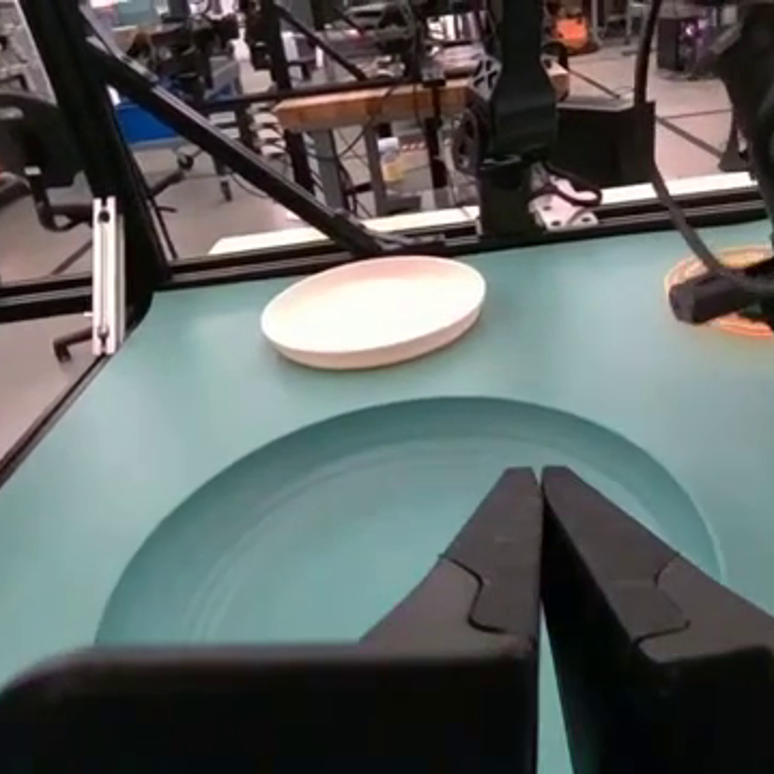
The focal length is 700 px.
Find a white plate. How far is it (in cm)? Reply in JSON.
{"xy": [381, 310], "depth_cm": 58.9}
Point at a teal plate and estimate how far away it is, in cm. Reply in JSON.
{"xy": [299, 545], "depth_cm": 33.5}
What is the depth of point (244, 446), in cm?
44.7
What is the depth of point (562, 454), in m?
0.369
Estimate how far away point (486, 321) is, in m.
0.561
